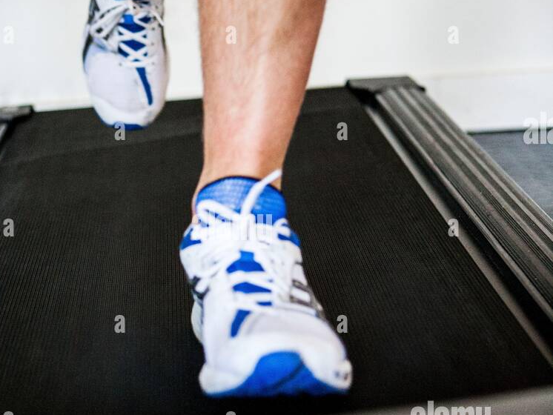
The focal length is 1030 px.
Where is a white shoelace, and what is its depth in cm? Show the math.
Location: (246, 238)
Edge pixels: (213, 199), (270, 305)
Span in the image = √((270 - 213)² + (305 - 199)²) = 120 px
Physical span ≈ 9.4 cm
Depth = focal length × physical span / span in the image = 1030 × 9.4 / 120 = 80.7 cm
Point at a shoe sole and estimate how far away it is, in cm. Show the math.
Location: (283, 379)
Edge pixels: (202, 386), (351, 376)
Span in the image = √((351 - 202)² + (386 - 376)²) = 149 px
Physical span ≈ 10.6 cm
Depth = focal length × physical span / span in the image = 1030 × 10.6 / 149 = 73.3 cm
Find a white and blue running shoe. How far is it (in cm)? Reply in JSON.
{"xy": [128, 40], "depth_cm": 118.1}
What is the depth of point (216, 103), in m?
0.842
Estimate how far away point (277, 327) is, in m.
0.738
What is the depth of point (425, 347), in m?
0.854
